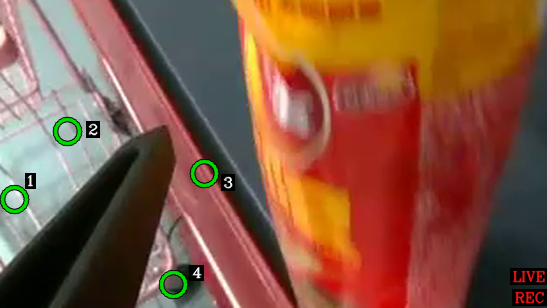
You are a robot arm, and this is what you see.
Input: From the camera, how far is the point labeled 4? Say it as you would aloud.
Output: one hundred twenty-seven centimetres
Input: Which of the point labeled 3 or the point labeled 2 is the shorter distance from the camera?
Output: the point labeled 3
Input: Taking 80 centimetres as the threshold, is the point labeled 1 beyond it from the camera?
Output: yep
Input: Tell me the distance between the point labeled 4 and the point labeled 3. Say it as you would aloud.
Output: one hundred three centimetres
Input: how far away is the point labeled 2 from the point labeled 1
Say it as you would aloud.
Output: twenty-two centimetres
